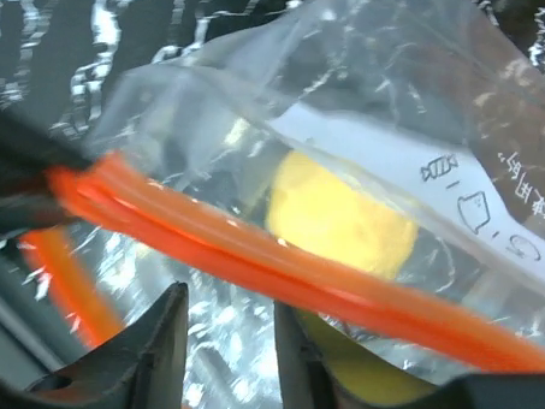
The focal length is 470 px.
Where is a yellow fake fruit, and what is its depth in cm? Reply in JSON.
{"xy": [323, 217], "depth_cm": 24.4}
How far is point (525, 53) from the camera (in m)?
0.247
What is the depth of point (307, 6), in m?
0.270
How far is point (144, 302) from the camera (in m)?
0.312
